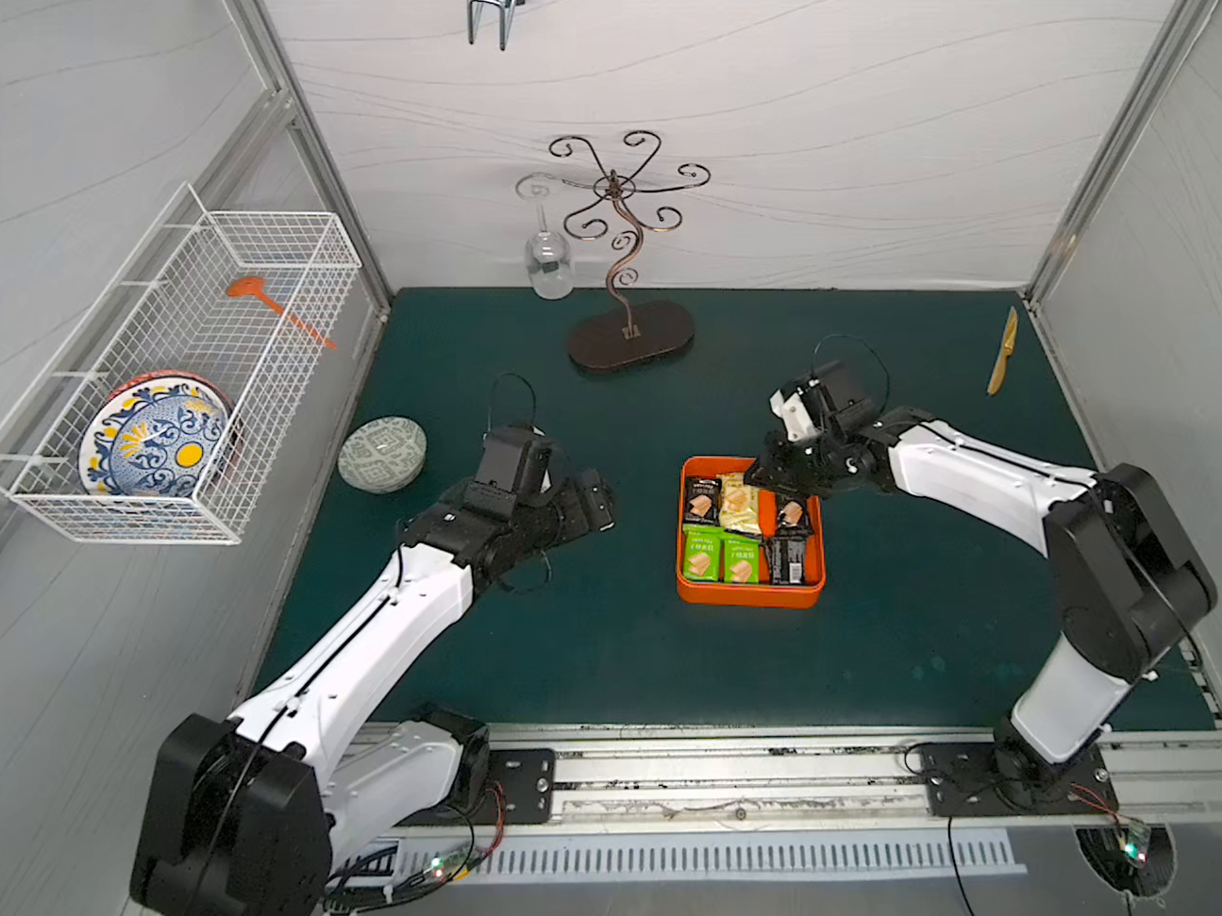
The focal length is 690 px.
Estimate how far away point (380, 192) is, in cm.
109.1
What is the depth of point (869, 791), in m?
0.754
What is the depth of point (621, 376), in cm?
112.6
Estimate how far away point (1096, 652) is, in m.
0.495
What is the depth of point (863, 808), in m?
0.742
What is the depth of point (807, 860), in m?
0.711
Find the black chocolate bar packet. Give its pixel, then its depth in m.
(787, 546), 0.900 m
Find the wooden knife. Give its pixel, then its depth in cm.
(996, 385), 110.3 cm
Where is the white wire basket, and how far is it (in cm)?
(174, 406), 63.3 cm
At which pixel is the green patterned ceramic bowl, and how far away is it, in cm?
(377, 455), 100.1 cm
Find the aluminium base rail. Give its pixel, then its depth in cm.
(608, 778), 76.2 cm
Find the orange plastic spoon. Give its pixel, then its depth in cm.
(242, 286), 79.1 cm
